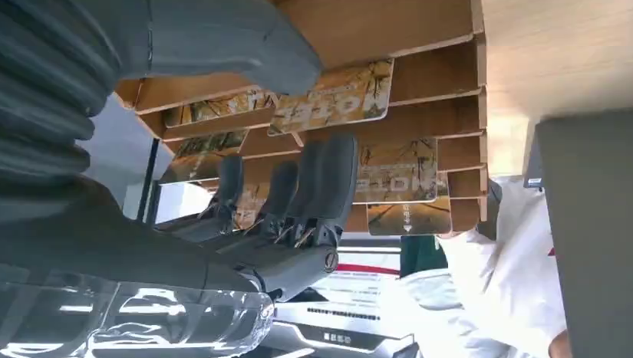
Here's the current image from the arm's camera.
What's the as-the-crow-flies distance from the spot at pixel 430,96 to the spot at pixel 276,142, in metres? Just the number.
0.10

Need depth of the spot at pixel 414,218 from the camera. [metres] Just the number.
0.21

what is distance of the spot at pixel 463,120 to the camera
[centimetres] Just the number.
17

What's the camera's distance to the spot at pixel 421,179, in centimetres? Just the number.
17

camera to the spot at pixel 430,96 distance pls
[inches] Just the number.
6

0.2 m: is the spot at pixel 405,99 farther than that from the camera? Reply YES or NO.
NO

